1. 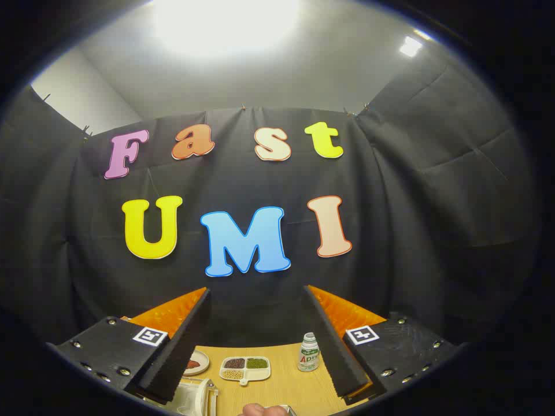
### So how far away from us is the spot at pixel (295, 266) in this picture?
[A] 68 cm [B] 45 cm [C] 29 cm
A

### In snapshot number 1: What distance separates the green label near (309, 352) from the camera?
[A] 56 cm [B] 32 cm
B

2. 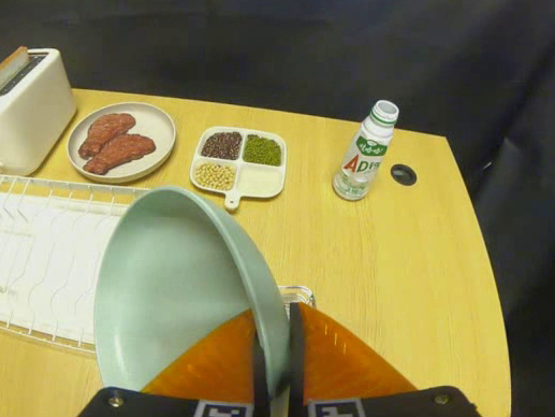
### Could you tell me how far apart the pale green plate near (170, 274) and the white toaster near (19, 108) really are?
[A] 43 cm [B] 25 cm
A

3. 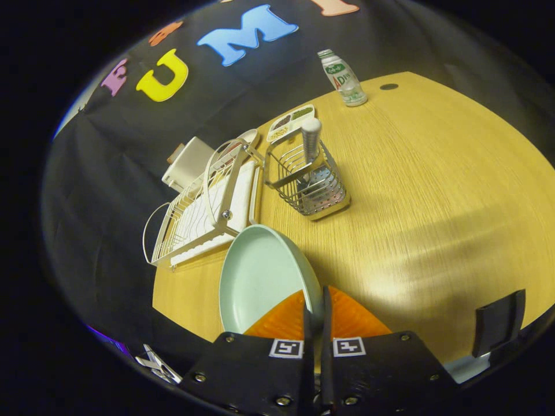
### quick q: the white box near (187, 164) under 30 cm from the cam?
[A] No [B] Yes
A

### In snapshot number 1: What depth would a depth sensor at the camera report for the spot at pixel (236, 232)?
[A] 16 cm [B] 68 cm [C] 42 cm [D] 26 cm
B

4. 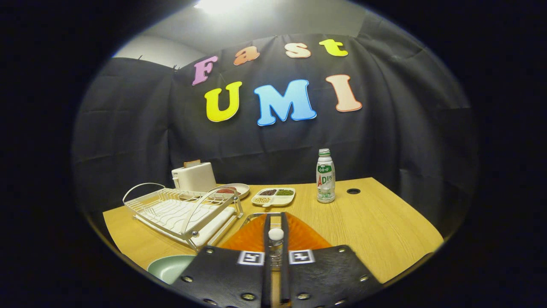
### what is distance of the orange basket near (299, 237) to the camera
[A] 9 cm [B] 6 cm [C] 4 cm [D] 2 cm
A

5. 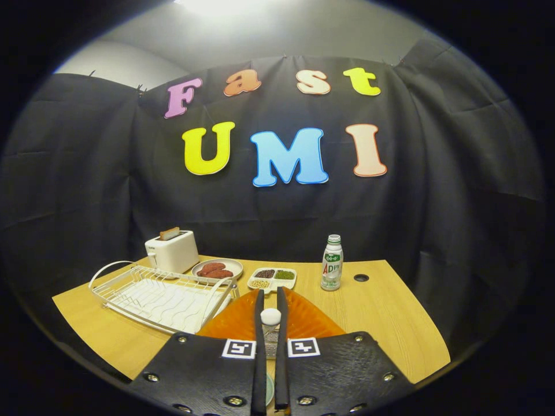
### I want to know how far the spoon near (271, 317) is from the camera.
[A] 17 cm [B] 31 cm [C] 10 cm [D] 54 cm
C

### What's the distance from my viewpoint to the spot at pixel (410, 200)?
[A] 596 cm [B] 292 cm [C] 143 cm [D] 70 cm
D

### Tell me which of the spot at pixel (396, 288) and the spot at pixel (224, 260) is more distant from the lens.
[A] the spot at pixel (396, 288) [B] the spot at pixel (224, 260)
B

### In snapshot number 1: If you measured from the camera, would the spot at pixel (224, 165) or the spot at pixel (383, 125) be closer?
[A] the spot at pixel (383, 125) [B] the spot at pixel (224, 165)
B

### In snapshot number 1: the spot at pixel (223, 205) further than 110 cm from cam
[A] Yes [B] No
B

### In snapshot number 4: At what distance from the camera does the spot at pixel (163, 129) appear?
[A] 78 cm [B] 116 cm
A

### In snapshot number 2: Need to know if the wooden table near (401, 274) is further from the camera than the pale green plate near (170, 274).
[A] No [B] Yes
B

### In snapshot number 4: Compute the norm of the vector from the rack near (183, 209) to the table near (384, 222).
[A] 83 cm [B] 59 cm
B

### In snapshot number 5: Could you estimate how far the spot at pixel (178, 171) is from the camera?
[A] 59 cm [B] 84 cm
B

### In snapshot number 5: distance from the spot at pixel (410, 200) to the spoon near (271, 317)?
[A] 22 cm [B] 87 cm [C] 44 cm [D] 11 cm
B

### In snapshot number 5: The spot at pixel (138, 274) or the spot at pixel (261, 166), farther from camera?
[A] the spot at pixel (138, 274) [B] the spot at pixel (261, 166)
B

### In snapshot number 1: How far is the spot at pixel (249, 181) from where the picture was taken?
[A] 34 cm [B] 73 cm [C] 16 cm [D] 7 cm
B

